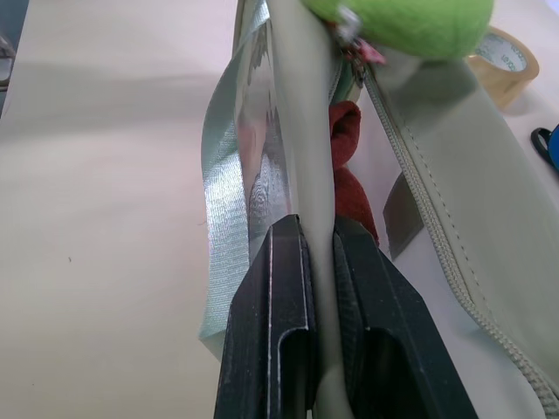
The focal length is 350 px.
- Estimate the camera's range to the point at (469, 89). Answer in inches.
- The camera is separated from the point at (469, 89) by 4.2 in.
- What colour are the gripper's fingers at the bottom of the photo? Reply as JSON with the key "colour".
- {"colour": "black"}
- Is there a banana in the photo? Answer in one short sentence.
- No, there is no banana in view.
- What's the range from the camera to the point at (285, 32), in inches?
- The point at (285, 32) has a depth from the camera of 3.7 in.
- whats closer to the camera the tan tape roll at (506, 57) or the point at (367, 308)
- The nearer to the camera, of the tan tape roll at (506, 57) and the point at (367, 308), is the point at (367, 308).
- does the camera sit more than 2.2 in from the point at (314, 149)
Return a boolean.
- true
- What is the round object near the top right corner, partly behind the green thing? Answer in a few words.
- A roll of tape
